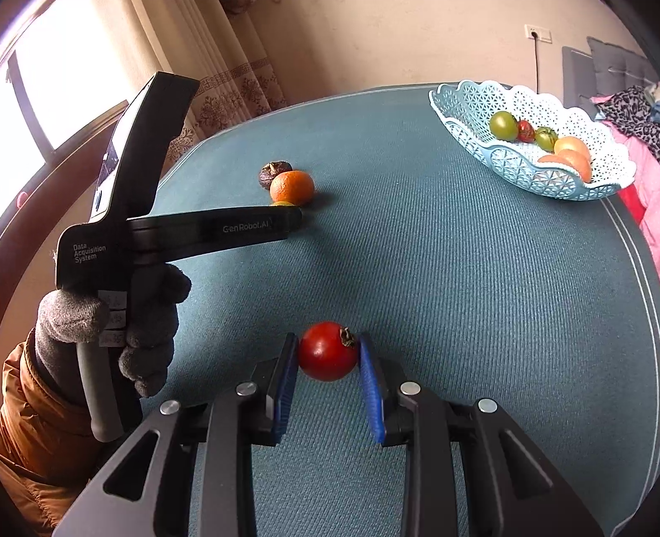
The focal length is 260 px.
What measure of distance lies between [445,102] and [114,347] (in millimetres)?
332

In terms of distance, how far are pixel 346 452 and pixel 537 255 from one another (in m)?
0.170

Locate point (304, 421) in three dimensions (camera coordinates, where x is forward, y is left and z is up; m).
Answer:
(0.122, 0.014, -0.083)

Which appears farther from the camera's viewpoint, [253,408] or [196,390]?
[196,390]

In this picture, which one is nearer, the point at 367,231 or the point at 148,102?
the point at 148,102

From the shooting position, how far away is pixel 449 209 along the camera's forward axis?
18.0 centimetres

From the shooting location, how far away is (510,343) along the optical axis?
0.364 ft

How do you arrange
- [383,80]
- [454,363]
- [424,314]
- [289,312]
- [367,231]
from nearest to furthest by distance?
1. [454,363]
2. [424,314]
3. [289,312]
4. [367,231]
5. [383,80]

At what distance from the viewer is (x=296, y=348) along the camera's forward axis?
0.107 metres

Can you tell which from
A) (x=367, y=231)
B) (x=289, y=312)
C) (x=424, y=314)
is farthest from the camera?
(x=367, y=231)

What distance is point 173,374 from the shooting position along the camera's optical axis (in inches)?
6.47

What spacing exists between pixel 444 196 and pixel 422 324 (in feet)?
0.369

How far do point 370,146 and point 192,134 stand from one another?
648 millimetres

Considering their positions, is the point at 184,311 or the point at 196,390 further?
the point at 184,311

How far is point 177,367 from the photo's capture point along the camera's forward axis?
0.167 metres

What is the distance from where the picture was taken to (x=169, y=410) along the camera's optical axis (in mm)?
59

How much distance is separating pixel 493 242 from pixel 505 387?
97 mm

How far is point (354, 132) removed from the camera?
0.312 meters

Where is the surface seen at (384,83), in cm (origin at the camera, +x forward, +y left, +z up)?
(111.4, -29.8, 100.4)

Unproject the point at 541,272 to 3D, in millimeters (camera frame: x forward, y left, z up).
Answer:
(125, -137, -2)

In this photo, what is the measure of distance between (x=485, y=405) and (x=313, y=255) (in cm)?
15.4

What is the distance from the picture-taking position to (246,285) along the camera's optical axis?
7.74 inches

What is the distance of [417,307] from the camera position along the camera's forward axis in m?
0.144
